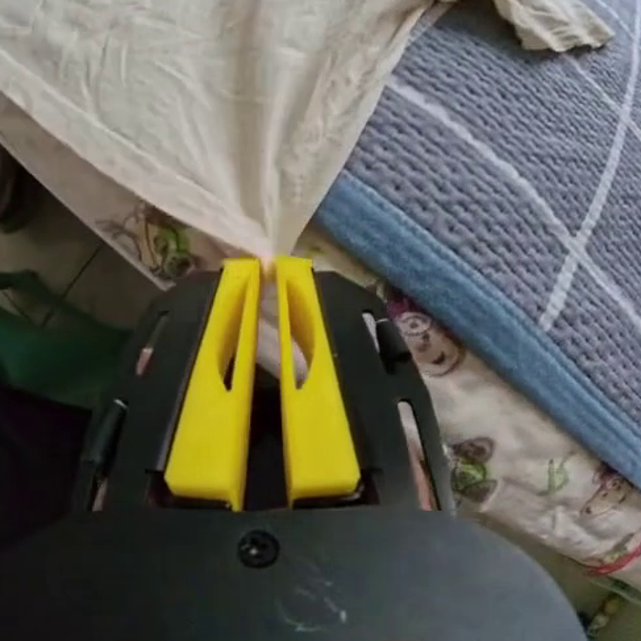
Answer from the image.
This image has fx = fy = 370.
For the log: distance between the surface at (300,453) and the surface at (136,396)? Use a full sentence.
Answer:
The distance of the surface at (300,453) from the surface at (136,396) is about 3.6 centimetres.
For the log: distance between the surface at (378,495) and the surface at (442,82)? Use a full sentence.
Answer:
The distance of the surface at (378,495) from the surface at (442,82) is about 25.0 centimetres.
For the log: distance between the surface at (436,533) and the surface at (587,384)? Use a full sentence.
Answer:
The distance of the surface at (436,533) from the surface at (587,384) is about 23.7 centimetres.
What's the camera depth reading for the surface at (378,495)? Use a full sentence.
Answer:
The surface at (378,495) appears at a camera distance of 6.3 centimetres.
How far does the camera sit from the surface at (442,82)? Use a full sentence.
Answer:
In this image, the depth of the surface at (442,82) is roughly 21.0 centimetres.
